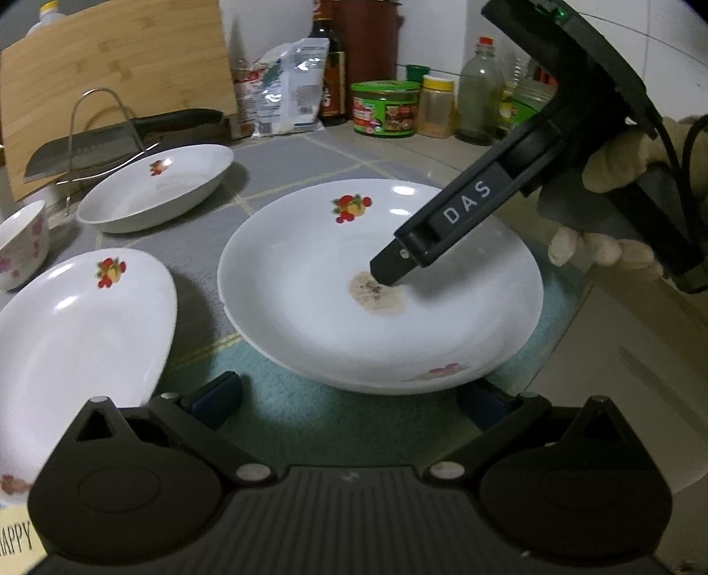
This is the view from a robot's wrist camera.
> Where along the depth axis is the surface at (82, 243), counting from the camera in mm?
247 millimeters
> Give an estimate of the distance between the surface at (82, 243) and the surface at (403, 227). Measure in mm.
317 millimeters
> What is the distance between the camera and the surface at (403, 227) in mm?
124 millimeters
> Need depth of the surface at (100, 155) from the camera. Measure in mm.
300 millimeters
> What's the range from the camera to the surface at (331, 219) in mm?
234 millimeters
